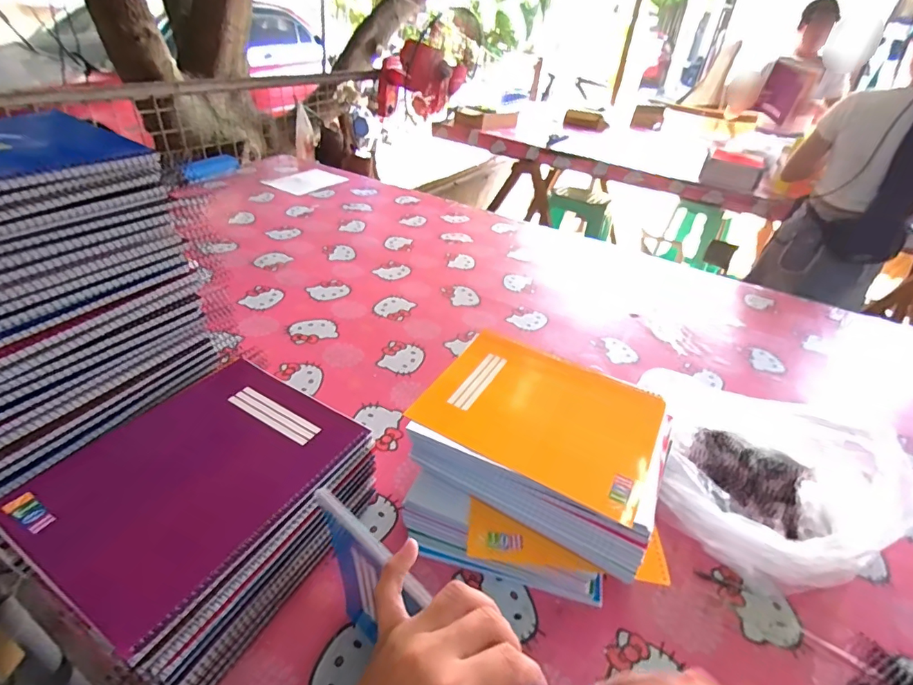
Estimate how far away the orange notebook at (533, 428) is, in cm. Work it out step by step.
Edge pixels: (439, 374), (649, 473)
Real size: about 26.9 cm
Apparent size = sqrt((649 - 439)^2 + (473 - 374)^2) = 232 px
Focal length: about 470 px
Distance = focal length * real size / apparent size = 470 * 26.9 / 232 = 54.5 cm
